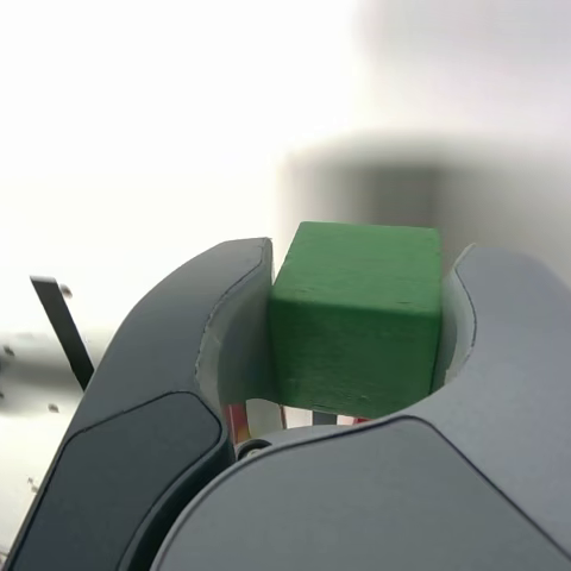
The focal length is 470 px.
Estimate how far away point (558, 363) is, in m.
0.068
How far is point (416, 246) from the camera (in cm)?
11.2
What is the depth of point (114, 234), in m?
0.276
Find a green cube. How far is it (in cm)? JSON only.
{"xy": [353, 312], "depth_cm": 10.0}
